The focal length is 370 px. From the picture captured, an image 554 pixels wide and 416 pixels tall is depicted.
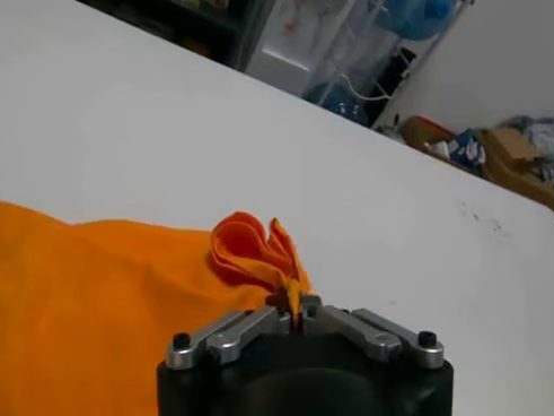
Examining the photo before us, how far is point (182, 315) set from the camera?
0.268 meters

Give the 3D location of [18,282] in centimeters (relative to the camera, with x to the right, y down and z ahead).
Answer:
(-16.8, 4.8, 23.7)

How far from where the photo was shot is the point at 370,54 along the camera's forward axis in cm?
201.4

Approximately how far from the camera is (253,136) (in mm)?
499

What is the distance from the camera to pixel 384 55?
2019 millimetres

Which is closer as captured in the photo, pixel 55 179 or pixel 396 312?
pixel 55 179

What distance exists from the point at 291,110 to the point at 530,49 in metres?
2.128

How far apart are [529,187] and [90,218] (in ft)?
8.004

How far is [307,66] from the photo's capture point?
1668 millimetres

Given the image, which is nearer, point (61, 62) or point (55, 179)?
point (55, 179)

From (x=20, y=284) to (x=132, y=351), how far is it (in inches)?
3.35

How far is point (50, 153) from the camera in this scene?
331mm

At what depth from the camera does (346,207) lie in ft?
1.597

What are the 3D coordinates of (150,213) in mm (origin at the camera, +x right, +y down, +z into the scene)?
(-116, 5, 337)

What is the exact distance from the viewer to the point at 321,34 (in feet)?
5.164

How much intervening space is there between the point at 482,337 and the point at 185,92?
1.576ft

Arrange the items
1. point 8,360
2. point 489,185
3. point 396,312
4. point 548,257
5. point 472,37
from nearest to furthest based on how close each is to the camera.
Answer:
1. point 8,360
2. point 396,312
3. point 548,257
4. point 489,185
5. point 472,37

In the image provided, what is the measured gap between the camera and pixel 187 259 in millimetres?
298

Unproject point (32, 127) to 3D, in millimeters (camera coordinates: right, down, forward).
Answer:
(-228, -75, 341)

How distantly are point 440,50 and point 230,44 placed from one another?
113.8 cm

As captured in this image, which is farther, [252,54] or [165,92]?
[252,54]

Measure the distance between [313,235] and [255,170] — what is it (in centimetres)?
10.7

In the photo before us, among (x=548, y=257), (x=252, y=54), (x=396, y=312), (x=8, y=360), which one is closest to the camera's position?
(x=8, y=360)
